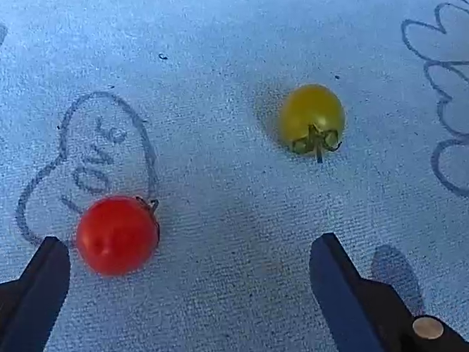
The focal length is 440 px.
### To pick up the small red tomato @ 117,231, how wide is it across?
Roughly 2.7cm.

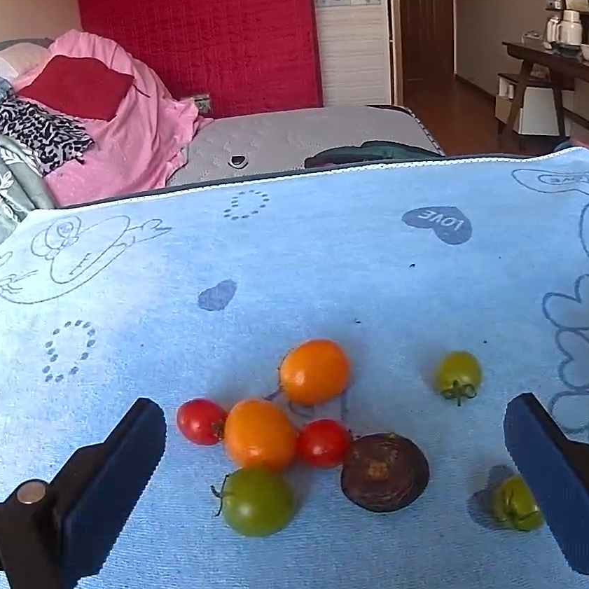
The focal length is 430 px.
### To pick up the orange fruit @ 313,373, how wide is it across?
Roughly 4.1cm.

